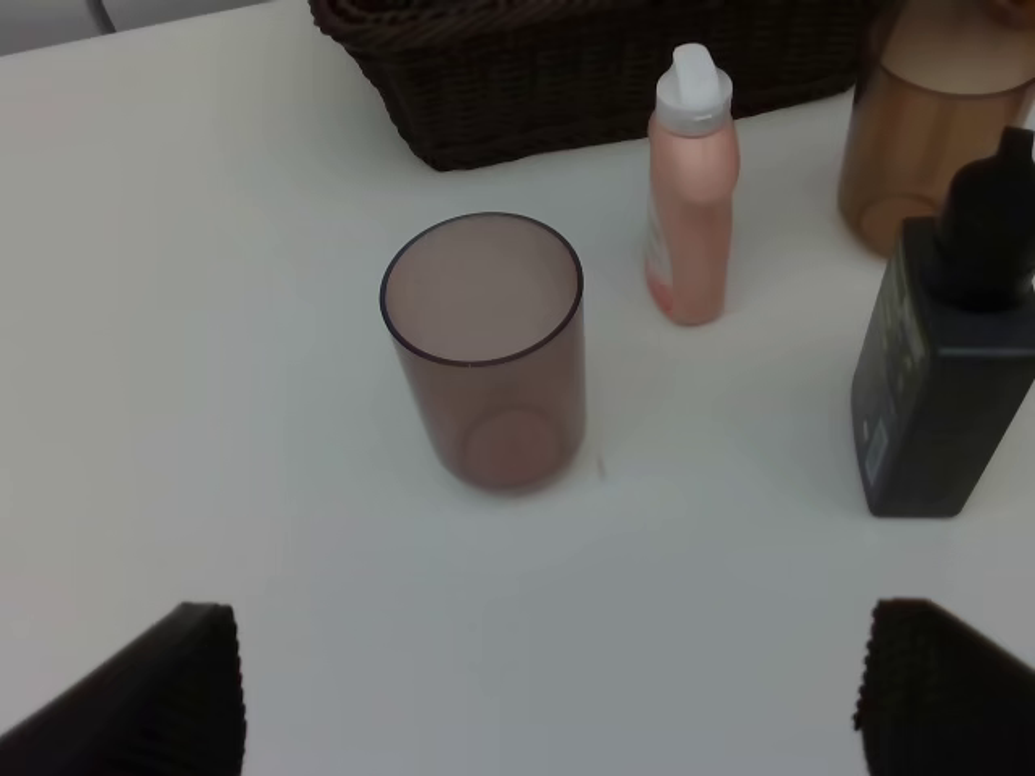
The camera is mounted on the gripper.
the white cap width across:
2.7 cm.
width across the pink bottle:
3.3 cm.
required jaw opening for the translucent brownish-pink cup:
6.7 cm.
